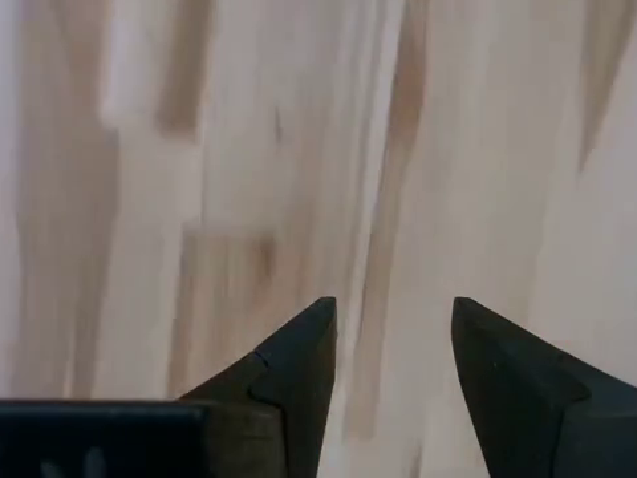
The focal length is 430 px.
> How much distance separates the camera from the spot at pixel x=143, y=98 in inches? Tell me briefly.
Approximately 8.0 inches.
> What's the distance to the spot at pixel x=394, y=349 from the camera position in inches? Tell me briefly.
Estimated at 8.3 inches.
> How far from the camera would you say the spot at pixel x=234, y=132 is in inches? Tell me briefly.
That's 8.1 inches.
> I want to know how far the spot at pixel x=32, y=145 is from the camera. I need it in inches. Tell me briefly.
It's 8.0 inches away.
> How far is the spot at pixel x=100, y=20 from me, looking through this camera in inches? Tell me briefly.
Approximately 7.9 inches.
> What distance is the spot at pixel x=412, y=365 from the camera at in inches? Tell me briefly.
Approximately 8.4 inches.
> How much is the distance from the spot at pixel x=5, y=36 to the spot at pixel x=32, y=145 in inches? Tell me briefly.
Roughly 1.9 inches in a straight line.
